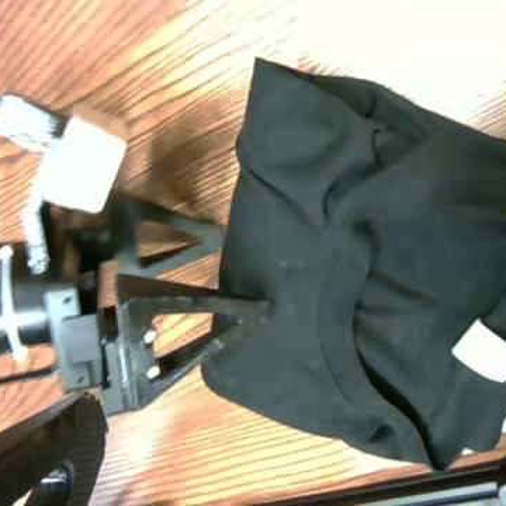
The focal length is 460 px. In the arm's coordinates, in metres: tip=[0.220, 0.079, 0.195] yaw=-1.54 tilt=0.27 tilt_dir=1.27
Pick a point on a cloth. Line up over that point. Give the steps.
Cloth: at (409, 218)
Going straight down, the gripper lands at: (398, 211)
Error right in the picture ≈ 0.006 m
Error up in the picture ≈ -0.004 m
Picture right, in the arm's axes = (cos(yaw), sin(yaw)) = (cos(-1.54), sin(-1.54)) = (0.031, -1.000)
Picture up, in the arm's axes = (-sin(yaw), cos(yaw)) = (1.000, 0.031)
Move = error right × picture right + error up × picture up = 0.006 × (0.031, -1.000) + (-0.004) × (1.000, 0.031) = (-0.004, -0.006) m
Target = tip + move = (0.220, 0.079) + (-0.004, -0.006) = (0.216, 0.073) m
Length of the move = √((-0.004)² + (-0.006)²) = 0.007 m
Already lined up (within 0.02 m)? 0.007 < 0.02, so yes
